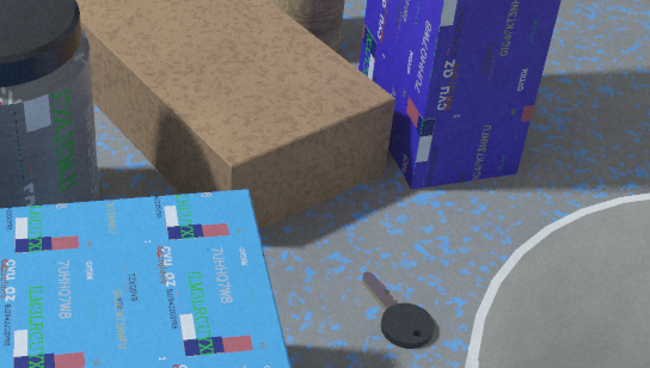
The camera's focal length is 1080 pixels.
Given the box at pixel (232,91) and the spot at pixel (106,354), the farther one from the lens is the box at pixel (232,91).
The key at pixel (400,317) appears at a camera distance of 0.49 m.
The estimated depth of the spot at pixel (380,36) from the camera is 0.57 m.
For the spot at pixel (466,326) versus the spot at pixel (84,6), closer to the camera is the spot at pixel (466,326).
From the spot at pixel (122,172) to the box at pixel (232,91) it is 0.07 m.
The distance between the lens and the spot at pixel (274,185) is 0.51 m.
The estimated depth of the spot at pixel (206,55) from the camera is 0.55 m.
